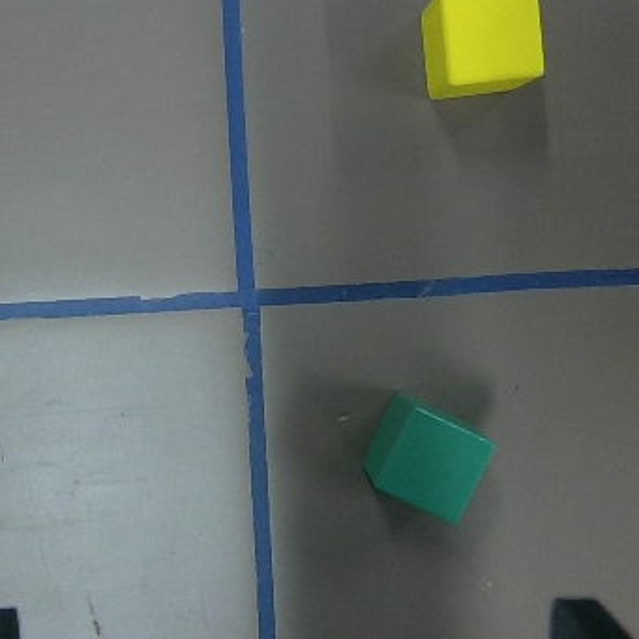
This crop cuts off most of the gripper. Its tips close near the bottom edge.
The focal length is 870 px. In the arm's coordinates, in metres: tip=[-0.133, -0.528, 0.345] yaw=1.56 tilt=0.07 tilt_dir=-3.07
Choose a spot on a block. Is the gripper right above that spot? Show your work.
Block: pixel (482, 34)
Spot straight below the gripper: (241, 384)
Gap right in the picture: about 0.125 m
Gap up in the picture: about 0.183 m
Picture right, in the arm's axes = (cos(yaw), sin(yaw)) = (cos(1.56), sin(1.56)) = (0.011, 1.000)
Picture up, in the arm's axes = (-sin(yaw), cos(yaw)) = (-1.000, 0.011)
Move = gap right * picture right + gap up * picture up = 0.125 * (0.011, 1.000) + 0.183 * (-1.000, 0.011) = (-0.182, 0.127) m
Goal = tip + move = (-0.133, -0.528) + (-0.182, 0.127) = (-0.315, -0.401) m
Distance to move = sqrt((-0.182)^2 + 0.127^2) = 0.222 m
Lined up (within 0.02 m)? 0.222 >= 0.02, so no
